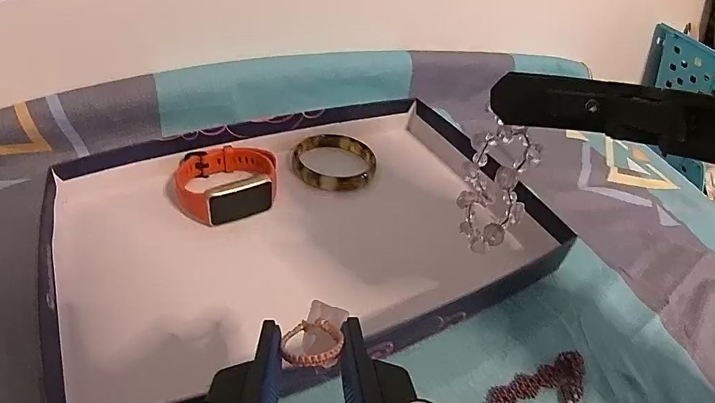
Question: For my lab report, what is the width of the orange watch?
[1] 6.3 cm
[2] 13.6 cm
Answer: [1]

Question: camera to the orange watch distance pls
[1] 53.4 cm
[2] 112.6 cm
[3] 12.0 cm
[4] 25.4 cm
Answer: [4]

